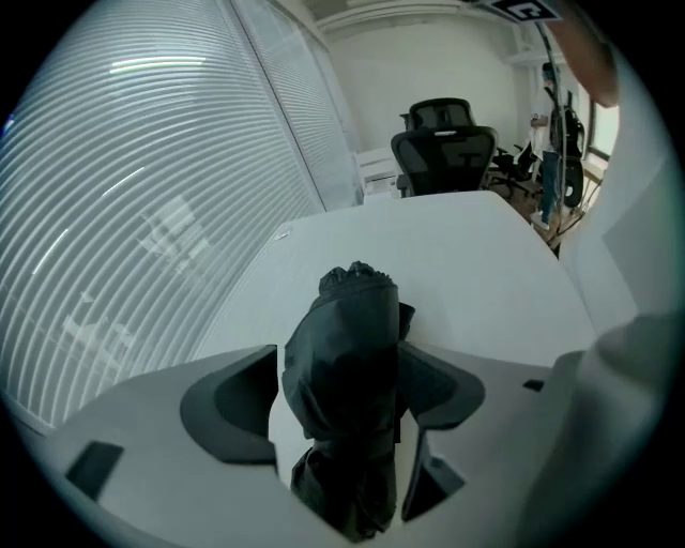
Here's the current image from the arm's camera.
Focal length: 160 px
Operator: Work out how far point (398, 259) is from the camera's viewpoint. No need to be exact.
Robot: ~24 cm.
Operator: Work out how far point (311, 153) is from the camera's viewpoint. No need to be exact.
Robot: ~75 cm.
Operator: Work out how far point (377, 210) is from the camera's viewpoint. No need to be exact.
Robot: ~37 cm.
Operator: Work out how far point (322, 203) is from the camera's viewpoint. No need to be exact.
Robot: ~86 cm.
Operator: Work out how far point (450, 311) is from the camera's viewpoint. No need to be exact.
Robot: ~16 cm.
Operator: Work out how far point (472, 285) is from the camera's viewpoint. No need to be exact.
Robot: ~17 cm.
